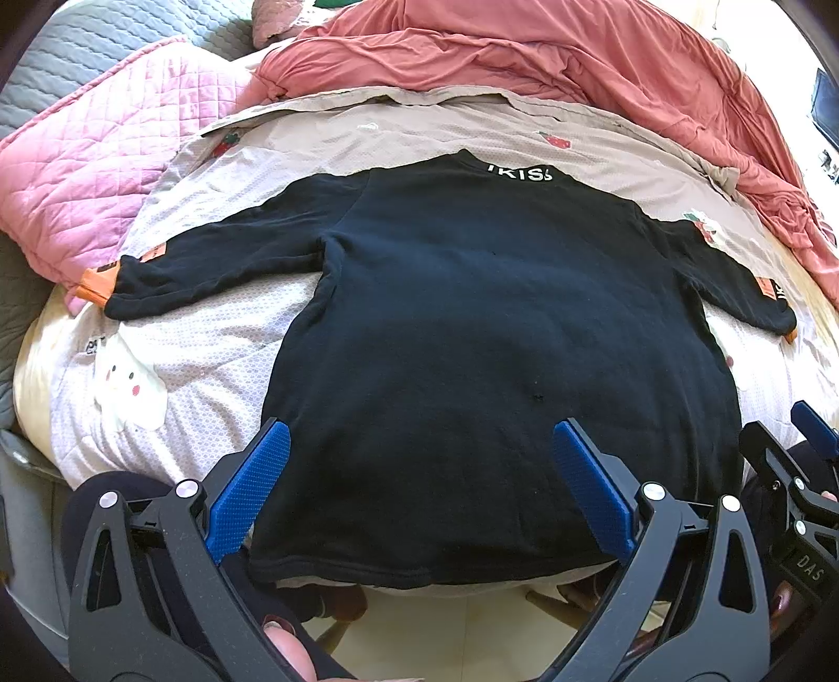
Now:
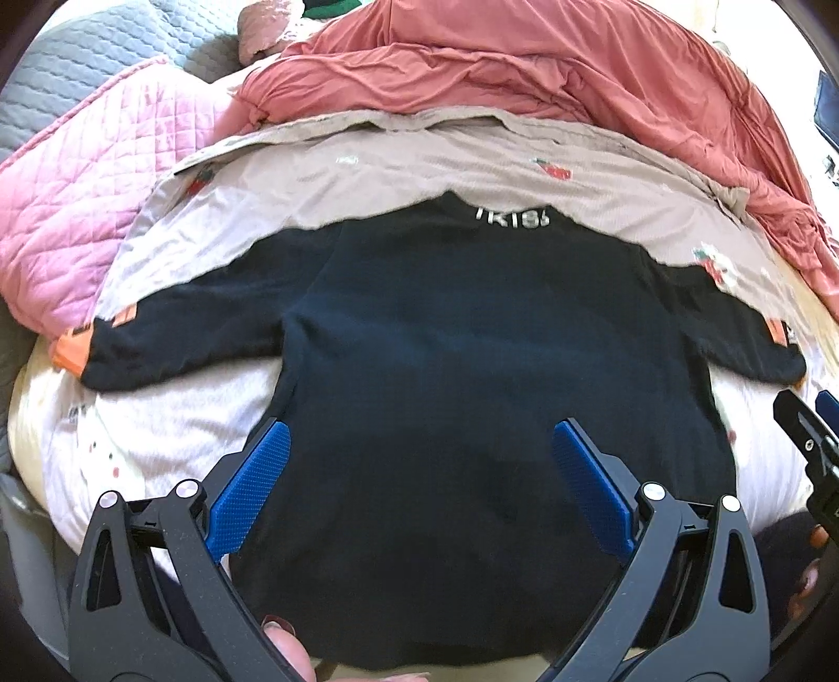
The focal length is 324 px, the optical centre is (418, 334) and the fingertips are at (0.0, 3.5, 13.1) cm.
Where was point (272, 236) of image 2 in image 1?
[305, 180]
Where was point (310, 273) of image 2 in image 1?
[343, 206]
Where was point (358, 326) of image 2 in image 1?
[390, 244]
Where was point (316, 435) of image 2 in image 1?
[352, 327]
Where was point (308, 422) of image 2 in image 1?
[347, 315]
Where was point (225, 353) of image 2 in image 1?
[264, 269]
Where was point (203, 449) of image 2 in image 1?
[237, 353]
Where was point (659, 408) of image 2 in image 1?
[658, 325]
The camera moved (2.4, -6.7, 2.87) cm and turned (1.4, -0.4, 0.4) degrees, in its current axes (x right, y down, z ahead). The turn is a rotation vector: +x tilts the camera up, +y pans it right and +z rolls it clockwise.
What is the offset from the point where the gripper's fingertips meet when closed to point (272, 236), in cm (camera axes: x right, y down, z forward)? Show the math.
In image 1: (305, 180)
Lens distortion: too large to triangulate
Depth by eye: about 30.4 cm
Right of the camera: about -15.3 cm
Down from the camera: about -10.3 cm
Offset = (right, down, depth) - fingertips = (-15.3, -10.3, 30.4) - (0.0, 3.5, 13.1) = (-15.3, -13.8, 17.3) cm
Would the fingertips close on that exact spot? no
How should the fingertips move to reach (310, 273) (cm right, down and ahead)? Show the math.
In image 1: (343, 206)
Lens distortion: too large to triangulate
Depth by eye: about 28.8 cm
Right of the camera: about -10.2 cm
Down from the camera: about -5.8 cm
Offset = (right, down, depth) - fingertips = (-10.2, -5.8, 28.8) - (0.0, 3.5, 13.1) = (-10.2, -9.3, 15.7) cm
Would the fingertips close on that exact spot? no
